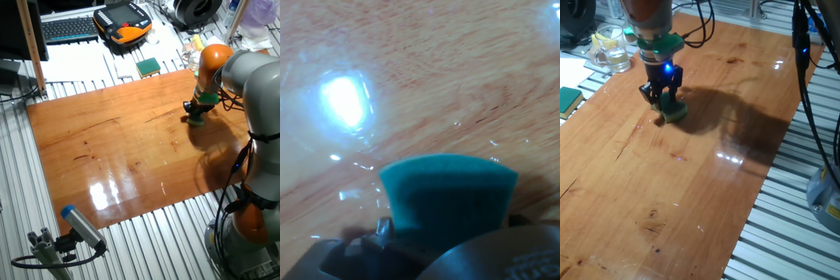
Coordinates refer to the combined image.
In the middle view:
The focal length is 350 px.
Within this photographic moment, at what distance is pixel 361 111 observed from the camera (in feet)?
0.713

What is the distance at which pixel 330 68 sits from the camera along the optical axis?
21.5 cm

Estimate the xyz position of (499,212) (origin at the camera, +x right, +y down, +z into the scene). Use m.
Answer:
(0.048, 0.044, 0.217)

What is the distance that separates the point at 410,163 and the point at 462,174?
0.104 feet

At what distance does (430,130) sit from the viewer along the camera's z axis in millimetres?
223

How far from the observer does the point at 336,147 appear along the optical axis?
0.706 ft

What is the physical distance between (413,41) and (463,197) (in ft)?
0.332

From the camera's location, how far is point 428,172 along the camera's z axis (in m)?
0.214

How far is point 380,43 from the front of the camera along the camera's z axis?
0.219 metres

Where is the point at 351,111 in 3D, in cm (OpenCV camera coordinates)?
(-4.3, -1.8, 21.7)

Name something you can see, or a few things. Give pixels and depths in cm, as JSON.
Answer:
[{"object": "sponge", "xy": [448, 193], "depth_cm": 21.2}]

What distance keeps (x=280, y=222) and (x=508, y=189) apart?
142 mm

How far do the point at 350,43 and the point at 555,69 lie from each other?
0.132 meters

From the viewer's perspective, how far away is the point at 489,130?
8.99 inches

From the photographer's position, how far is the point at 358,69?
0.713ft
